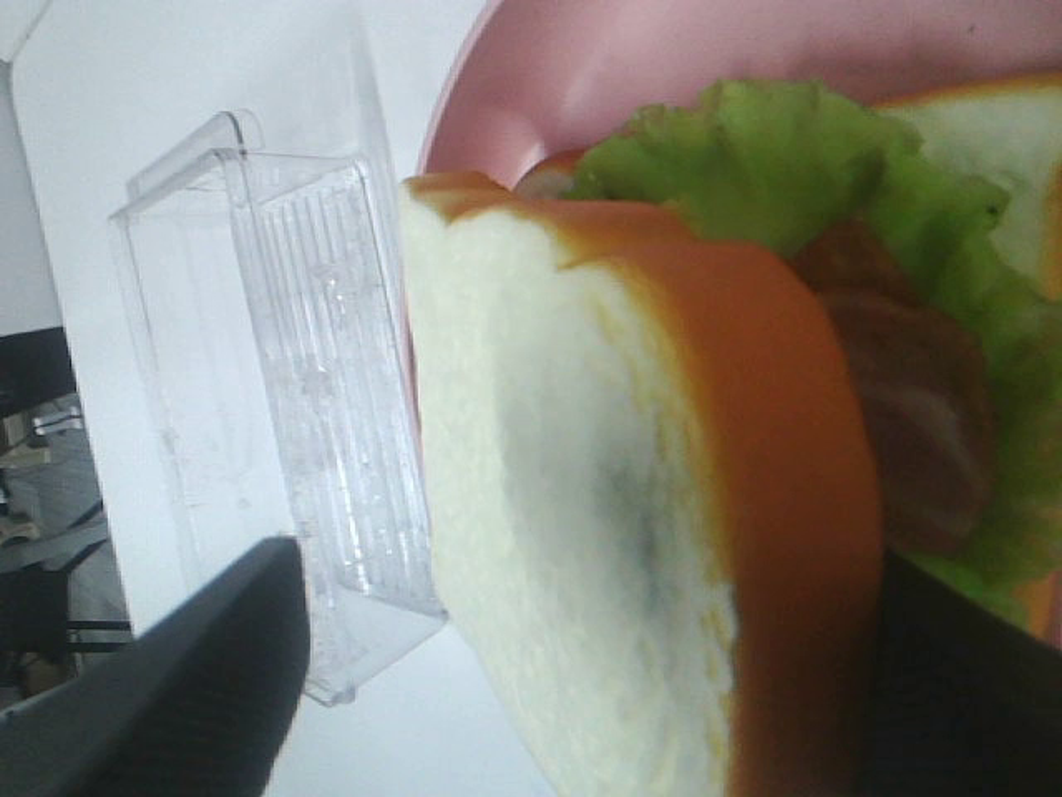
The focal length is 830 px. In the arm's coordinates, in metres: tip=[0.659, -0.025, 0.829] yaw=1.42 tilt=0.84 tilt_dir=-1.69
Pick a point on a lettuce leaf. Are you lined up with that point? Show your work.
Lettuce leaf: pixel (765, 165)
Going straight down, the gripper lands at: (832, 416)
Offset right in the image ≈ -0.007 m
Offset up in the image ≈ 0.054 m
Image right, in the arm's axes = (cos(yaw), sin(yaw)) = (cos(1.42), sin(1.42)) = (0.150, 0.989)
Image up, in the arm's axes = (-sin(yaw), cos(yaw)) = (-0.989, 0.150)
Move = offset right × image right + offset up × image up = -0.007 × (0.150, 0.989) + 0.054 × (-0.989, 0.150) = (-0.054, 0.001) m
Target = tip + move = (0.659, -0.025) + (-0.054, 0.001) = (0.605, -0.024) m
Distance to move = √((-0.054)² + 0.001²) = 0.054 m
Lined up (within 0.02 m)? 0.054 ≥ 0.02, so no
